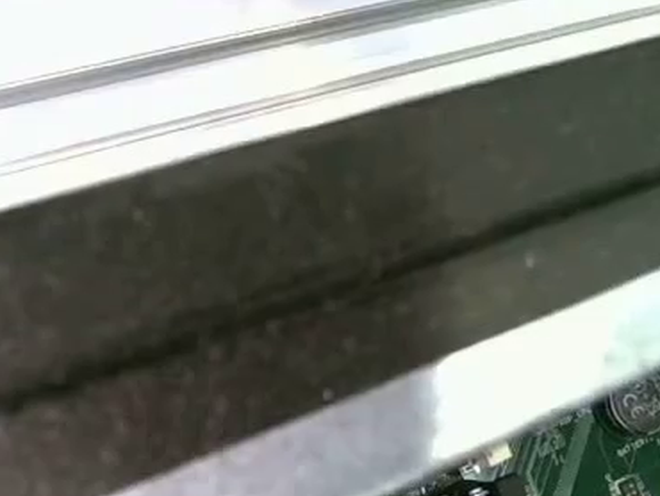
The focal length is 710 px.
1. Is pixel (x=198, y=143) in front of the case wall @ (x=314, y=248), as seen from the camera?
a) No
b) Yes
a)
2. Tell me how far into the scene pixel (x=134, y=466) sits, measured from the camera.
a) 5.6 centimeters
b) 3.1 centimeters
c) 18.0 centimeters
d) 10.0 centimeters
b)
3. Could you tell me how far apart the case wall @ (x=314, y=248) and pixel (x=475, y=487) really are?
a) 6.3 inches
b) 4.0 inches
a)
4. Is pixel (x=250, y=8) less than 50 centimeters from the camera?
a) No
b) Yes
b)
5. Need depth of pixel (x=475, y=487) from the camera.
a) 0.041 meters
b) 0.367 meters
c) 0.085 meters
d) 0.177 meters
d)
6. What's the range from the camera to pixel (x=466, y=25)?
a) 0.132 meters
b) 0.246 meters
b)
